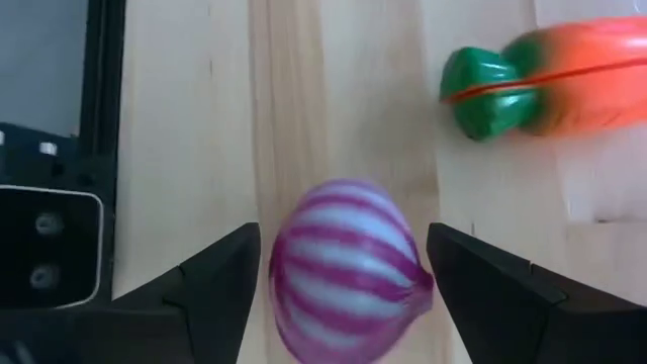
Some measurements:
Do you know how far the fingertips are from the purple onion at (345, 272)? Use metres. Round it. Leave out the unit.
0.02
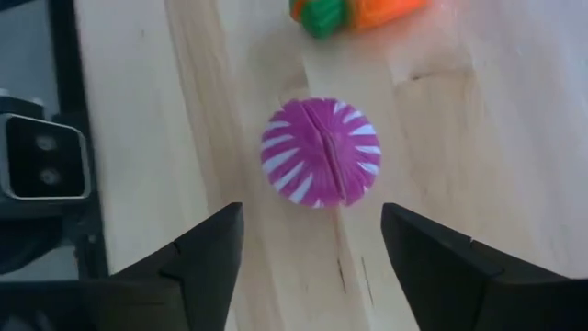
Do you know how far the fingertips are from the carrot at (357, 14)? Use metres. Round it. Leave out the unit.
0.11
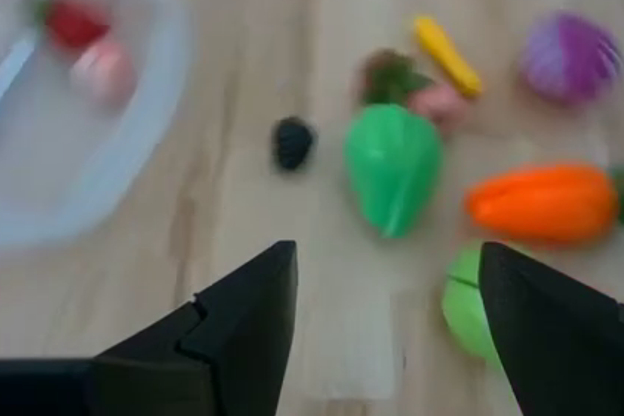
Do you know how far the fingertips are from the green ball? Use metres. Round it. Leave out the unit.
0.11
